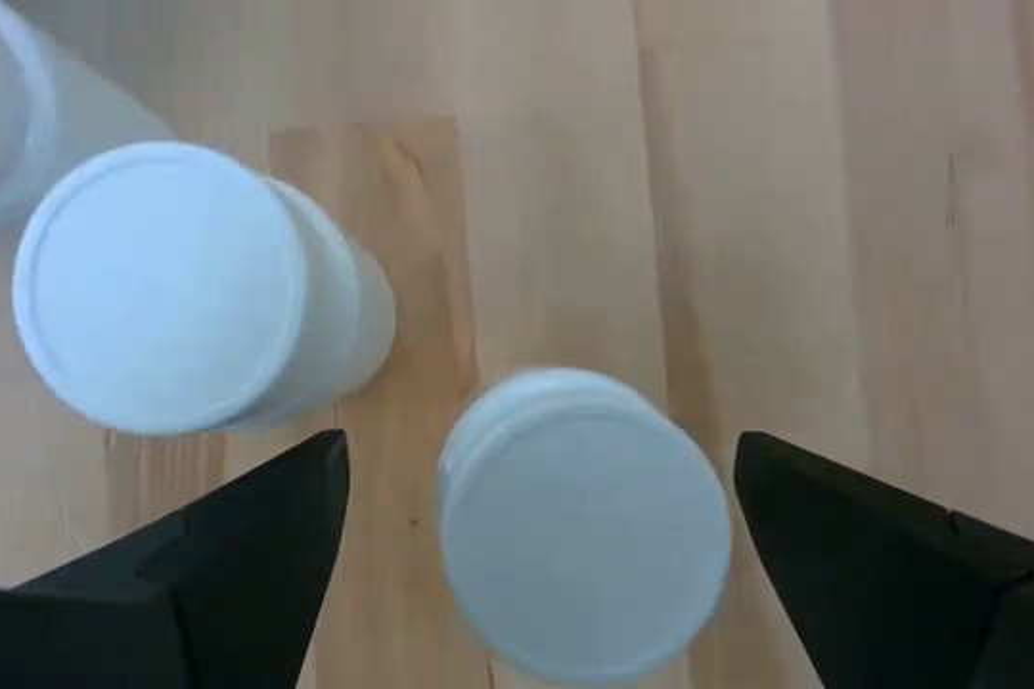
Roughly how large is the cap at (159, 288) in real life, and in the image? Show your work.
Real span ≈ 3.4 cm
Edges: (14, 288), (305, 288)
Span in the image = 305 − 14 = 291 px
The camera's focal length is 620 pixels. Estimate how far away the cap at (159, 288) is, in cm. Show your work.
Depth = focal length × real span / span in the image = 620 × 3.4 / 291 = 7.2 cm
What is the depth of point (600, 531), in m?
0.079
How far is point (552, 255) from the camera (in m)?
0.148
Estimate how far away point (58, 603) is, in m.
0.044
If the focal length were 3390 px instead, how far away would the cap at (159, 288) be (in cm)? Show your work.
Depth = focal length × real span / span in the image = 3390 × 3.4 / 291 = 39.6 cm
